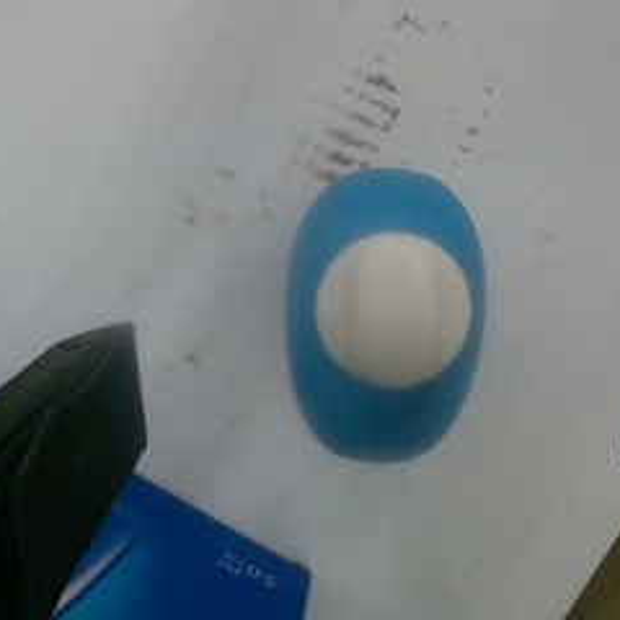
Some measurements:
Pretend the robot grabs the white round cap at pixel (388, 316) and brings it to the dark blue cardboard box at pixel (171, 554). Does the gripper carry it left or right in the frame? Return JSON.
=> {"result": "left"}
if the fingers only open to 2cm, is the white round cap at pixel (388, 316) too wide for them? Return JSON.
=> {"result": true}
Would you say the dark blue cardboard box at pixel (171, 554) is farther from the viewer than the white round cap at pixel (388, 316), or closer to the viewer? Return JSON.
=> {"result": "farther"}
Relative to the photo, should the dark blue cardboard box at pixel (171, 554) be pushed down or up so it arrives at the white round cap at pixel (388, 316)? Return JSON.
=> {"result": "up"}
